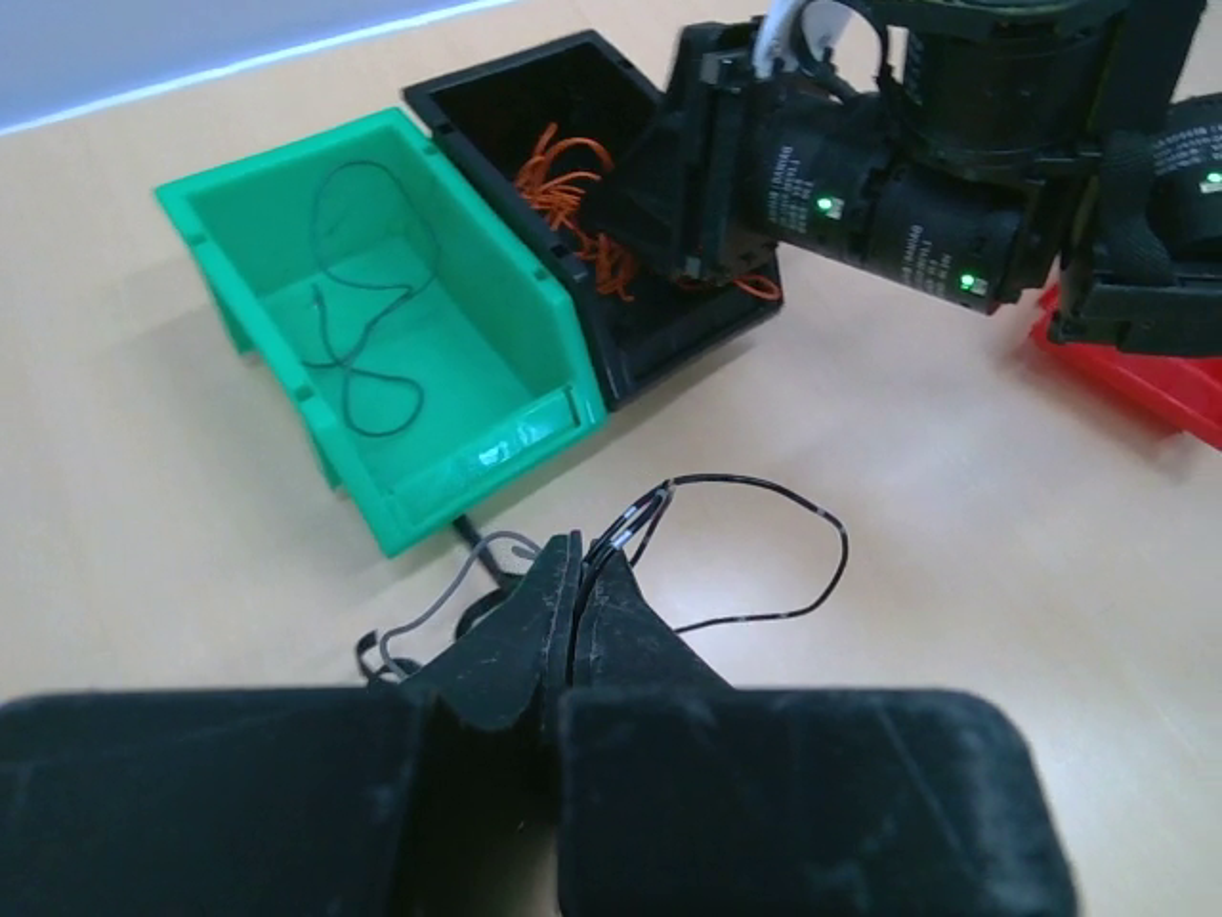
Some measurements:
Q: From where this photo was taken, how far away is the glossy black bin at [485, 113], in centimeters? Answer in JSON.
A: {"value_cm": 38.4}
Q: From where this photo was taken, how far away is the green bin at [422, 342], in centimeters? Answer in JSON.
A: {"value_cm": 38.9}
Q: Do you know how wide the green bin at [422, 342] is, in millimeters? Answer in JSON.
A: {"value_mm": 119}
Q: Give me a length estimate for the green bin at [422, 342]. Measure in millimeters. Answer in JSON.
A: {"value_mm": 184}
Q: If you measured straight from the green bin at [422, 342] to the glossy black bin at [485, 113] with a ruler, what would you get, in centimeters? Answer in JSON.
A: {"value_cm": 12.3}
